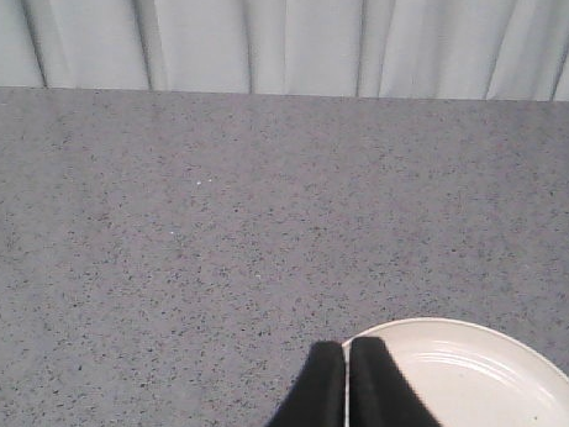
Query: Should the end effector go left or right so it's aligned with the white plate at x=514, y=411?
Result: right
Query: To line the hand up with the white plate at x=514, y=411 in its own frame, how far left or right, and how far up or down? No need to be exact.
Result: 11 cm right; 20 cm down
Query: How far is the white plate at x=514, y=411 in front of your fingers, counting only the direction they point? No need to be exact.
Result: around 23 cm
